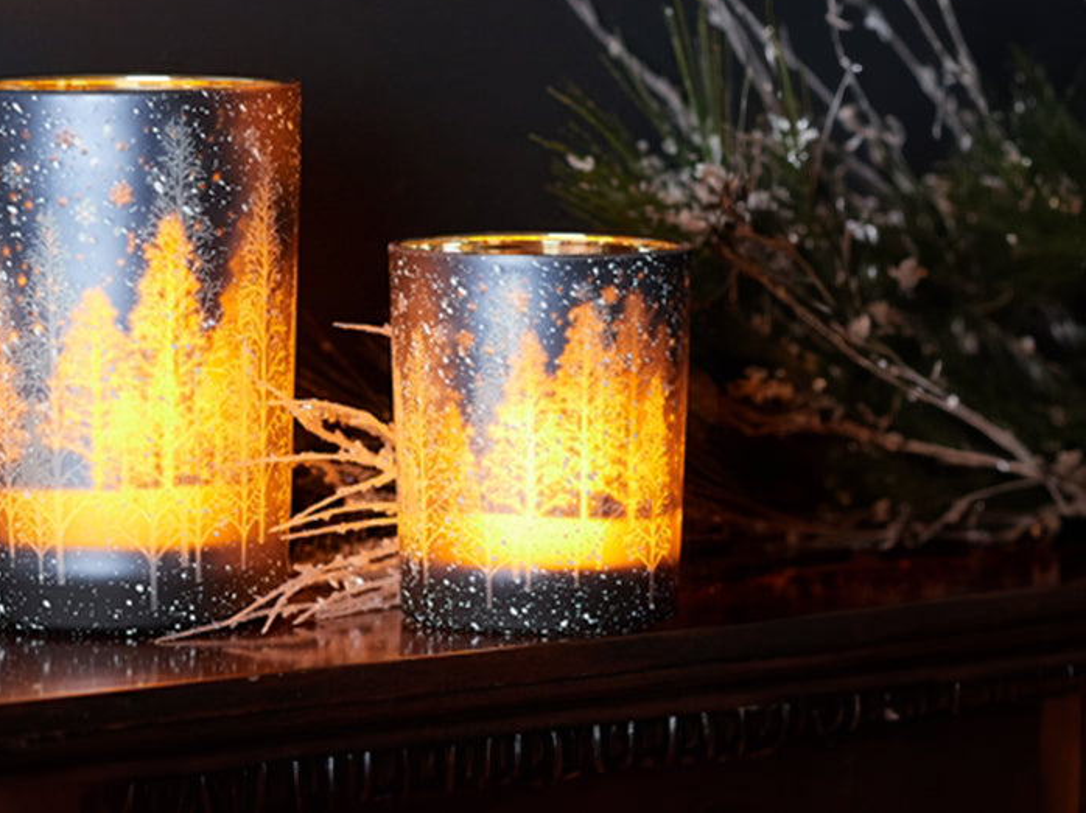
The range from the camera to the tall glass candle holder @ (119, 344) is 0.998 m.
